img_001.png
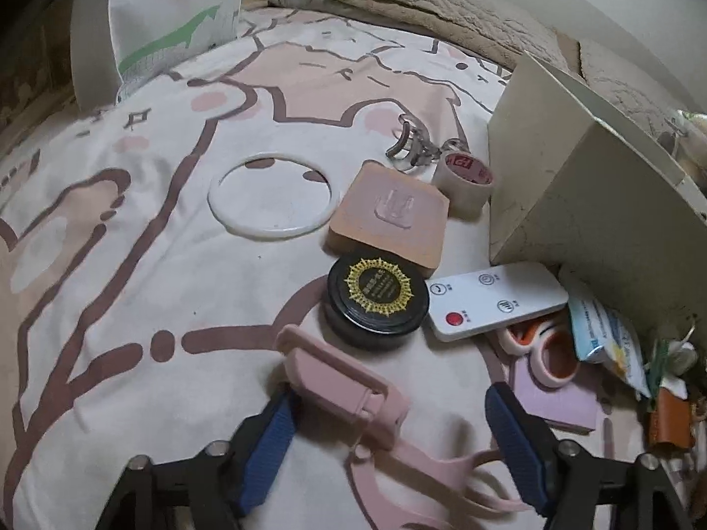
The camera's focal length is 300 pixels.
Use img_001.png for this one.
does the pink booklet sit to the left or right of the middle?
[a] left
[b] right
b
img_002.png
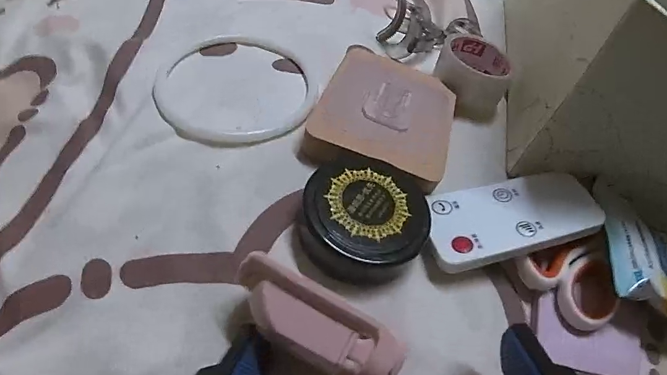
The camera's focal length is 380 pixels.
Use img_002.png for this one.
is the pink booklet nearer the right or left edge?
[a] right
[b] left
a
